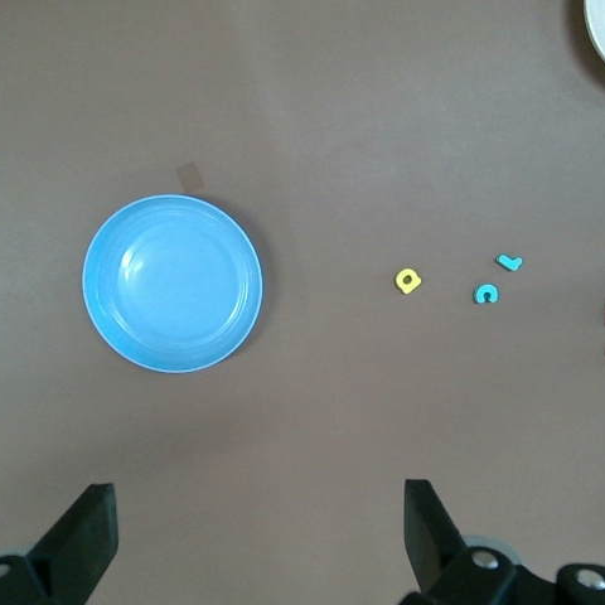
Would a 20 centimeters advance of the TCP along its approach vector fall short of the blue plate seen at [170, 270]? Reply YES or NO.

YES

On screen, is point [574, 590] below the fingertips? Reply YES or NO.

YES

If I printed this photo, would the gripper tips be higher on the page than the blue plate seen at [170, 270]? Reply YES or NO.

NO

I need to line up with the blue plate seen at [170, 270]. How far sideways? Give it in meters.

0.130 meters left

